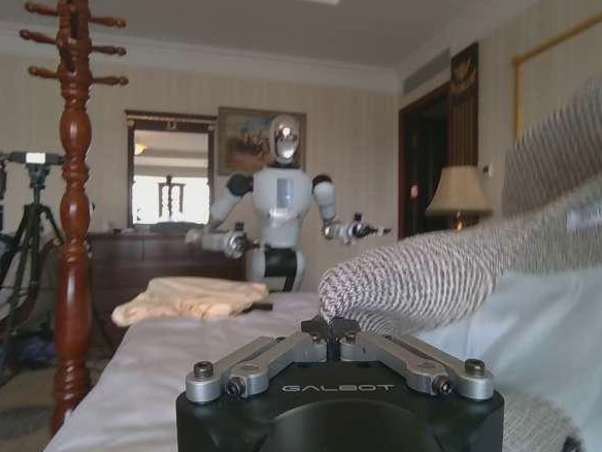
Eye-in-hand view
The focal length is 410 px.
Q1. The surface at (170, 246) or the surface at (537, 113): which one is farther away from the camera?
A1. The surface at (170, 246) is farther.

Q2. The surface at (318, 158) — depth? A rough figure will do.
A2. 3.8 m or so.

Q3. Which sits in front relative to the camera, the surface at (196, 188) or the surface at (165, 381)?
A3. The surface at (165, 381) is nearer the lens.

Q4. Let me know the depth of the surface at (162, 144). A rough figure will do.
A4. 3.4 m, roughly.

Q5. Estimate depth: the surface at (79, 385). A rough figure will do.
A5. I'd say 1.1 m.

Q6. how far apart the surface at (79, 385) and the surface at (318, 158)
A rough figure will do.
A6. Roughly 3.0 m in a straight line.

